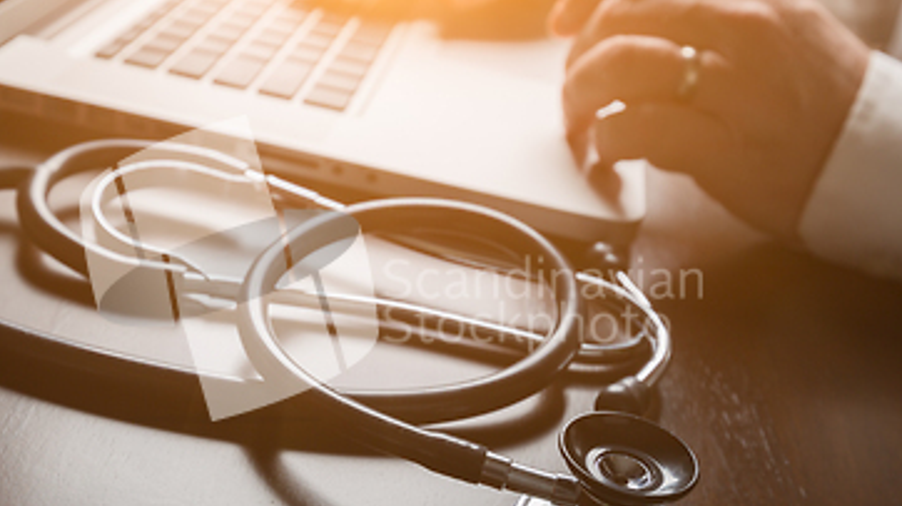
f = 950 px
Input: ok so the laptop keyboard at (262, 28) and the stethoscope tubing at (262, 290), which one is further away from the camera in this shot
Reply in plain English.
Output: The farther one is the laptop keyboard.
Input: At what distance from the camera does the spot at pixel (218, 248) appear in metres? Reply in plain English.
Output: 0.321 m from the camera.
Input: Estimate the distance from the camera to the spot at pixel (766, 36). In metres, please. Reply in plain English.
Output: Around 0.358 m.
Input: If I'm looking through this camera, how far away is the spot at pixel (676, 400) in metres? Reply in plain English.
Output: It's roughly 0.283 m from the lens.
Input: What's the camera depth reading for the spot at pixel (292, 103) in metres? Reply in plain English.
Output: It's 0.382 m away.
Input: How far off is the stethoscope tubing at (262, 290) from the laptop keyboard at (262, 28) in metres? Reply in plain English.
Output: The distance is about 0.204 m.
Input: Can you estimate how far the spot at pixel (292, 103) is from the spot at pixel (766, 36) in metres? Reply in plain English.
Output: Estimated: 0.183 m.
